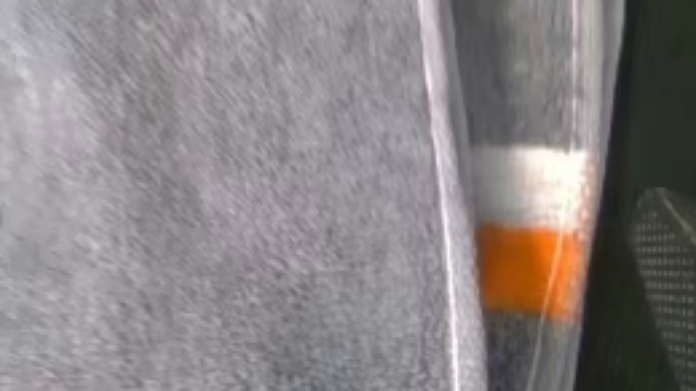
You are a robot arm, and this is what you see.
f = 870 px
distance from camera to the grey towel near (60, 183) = 19.0 centimeters
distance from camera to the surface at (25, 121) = 19.3 centimeters
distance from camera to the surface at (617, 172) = 16.7 centimeters
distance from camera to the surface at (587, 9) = 16.4 centimeters
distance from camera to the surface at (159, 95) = 18.5 centimeters
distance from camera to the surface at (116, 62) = 18.8 centimeters
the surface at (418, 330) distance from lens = 16.3 centimeters
